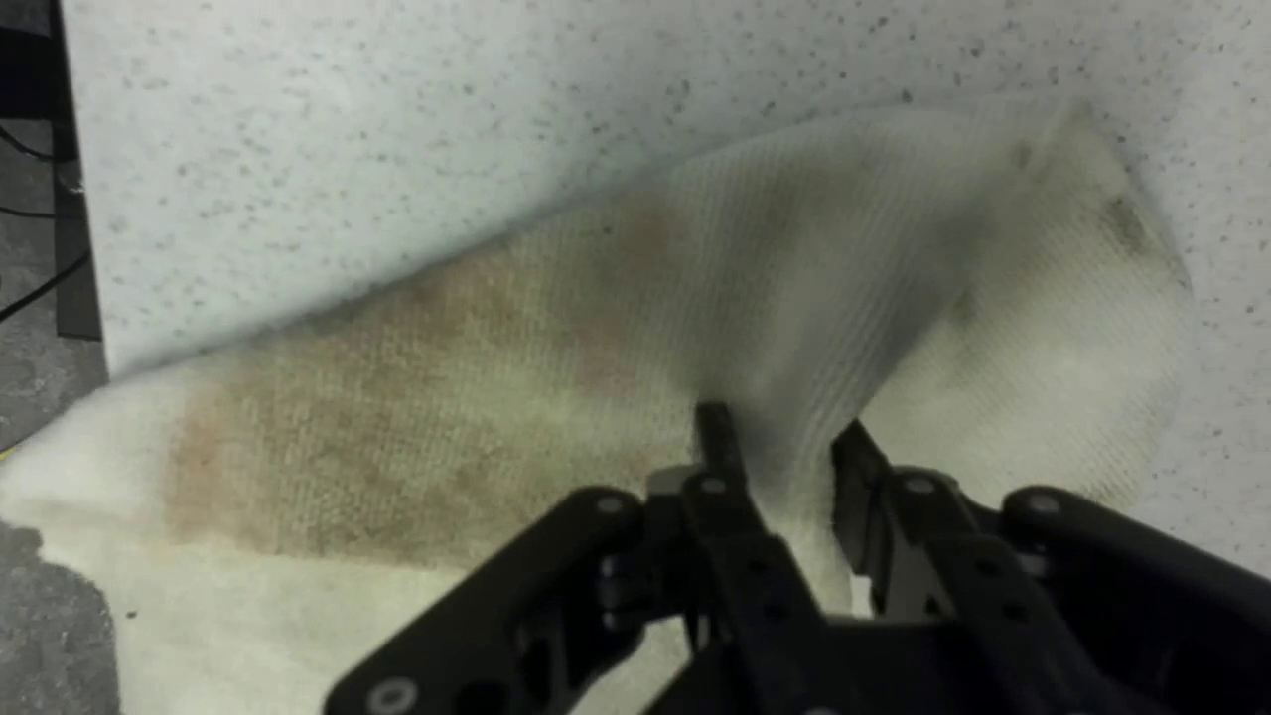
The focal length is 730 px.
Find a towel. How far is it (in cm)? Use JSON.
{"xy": [426, 437], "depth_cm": 15.5}
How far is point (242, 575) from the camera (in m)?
0.15
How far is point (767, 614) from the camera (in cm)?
8.8
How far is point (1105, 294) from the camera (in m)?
0.17
